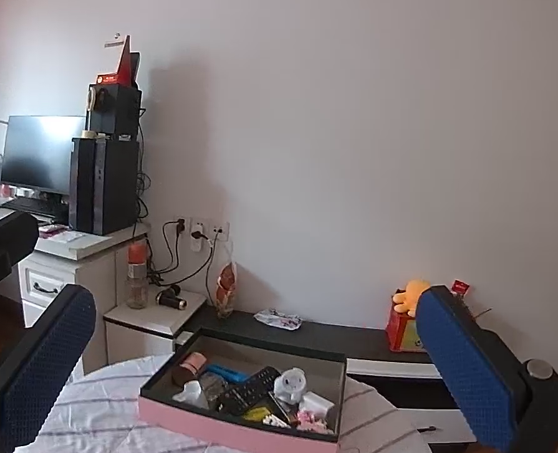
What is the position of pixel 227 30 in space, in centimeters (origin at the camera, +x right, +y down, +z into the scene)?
(-21.7, -84.4, 149.7)

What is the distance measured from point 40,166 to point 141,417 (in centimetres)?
150.8

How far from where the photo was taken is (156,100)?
158.4cm

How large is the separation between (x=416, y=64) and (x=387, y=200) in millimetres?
580

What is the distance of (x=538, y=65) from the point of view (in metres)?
1.335

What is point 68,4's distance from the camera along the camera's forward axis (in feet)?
5.167

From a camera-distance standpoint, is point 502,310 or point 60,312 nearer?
point 60,312

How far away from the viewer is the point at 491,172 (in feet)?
4.742

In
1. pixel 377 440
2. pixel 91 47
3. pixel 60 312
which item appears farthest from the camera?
pixel 91 47

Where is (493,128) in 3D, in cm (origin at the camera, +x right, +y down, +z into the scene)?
(92.0, -38.6, 141.6)

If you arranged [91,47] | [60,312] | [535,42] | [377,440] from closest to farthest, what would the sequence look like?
[60,312], [377,440], [535,42], [91,47]

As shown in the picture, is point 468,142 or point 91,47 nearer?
point 468,142

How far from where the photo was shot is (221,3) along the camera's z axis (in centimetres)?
148.0

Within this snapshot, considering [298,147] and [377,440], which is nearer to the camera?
[377,440]

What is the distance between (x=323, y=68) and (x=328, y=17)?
236mm

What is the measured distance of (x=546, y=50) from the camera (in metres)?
1.315

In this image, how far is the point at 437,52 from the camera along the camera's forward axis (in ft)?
4.590

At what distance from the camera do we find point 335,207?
1555 millimetres

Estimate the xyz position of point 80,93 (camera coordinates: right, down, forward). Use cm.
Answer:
(-97.8, -64.1, 163.5)

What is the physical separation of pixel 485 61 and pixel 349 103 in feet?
2.139

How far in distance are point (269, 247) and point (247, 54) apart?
2.691 ft

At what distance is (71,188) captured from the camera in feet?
4.357

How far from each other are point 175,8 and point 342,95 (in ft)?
2.843
